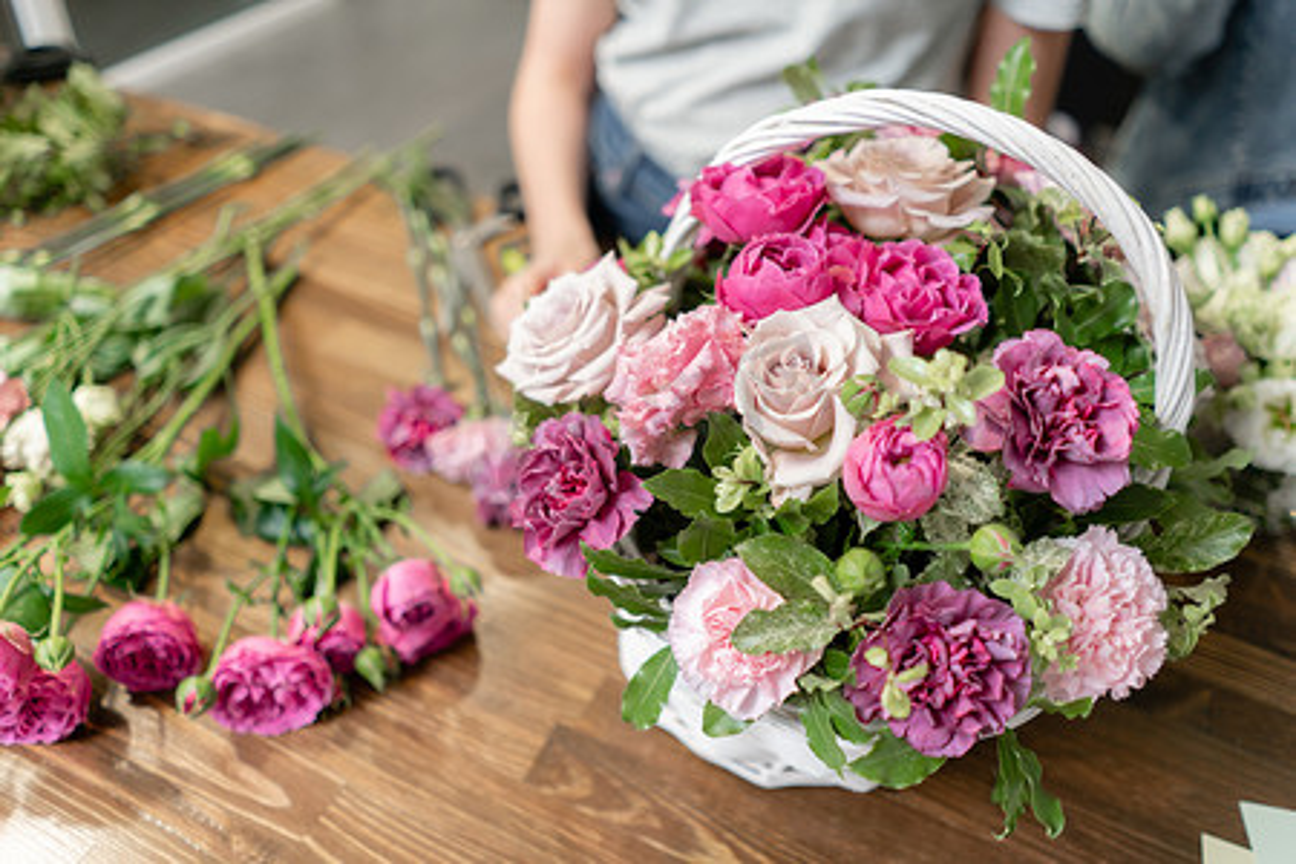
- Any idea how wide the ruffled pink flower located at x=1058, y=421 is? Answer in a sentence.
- That'd be about 7.1 cm.
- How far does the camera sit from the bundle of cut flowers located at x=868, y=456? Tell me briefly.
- 52.0 cm from the camera.
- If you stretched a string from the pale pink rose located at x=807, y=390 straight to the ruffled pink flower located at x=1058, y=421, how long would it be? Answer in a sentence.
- That's roughly 9.7 cm.
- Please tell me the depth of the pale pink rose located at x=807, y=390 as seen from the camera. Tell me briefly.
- Estimated at 53.6 cm.
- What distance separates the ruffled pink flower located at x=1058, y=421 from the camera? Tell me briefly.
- Somewhere near 53.5 cm.
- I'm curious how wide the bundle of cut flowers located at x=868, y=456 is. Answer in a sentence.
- I'd put it at 30.3 cm.
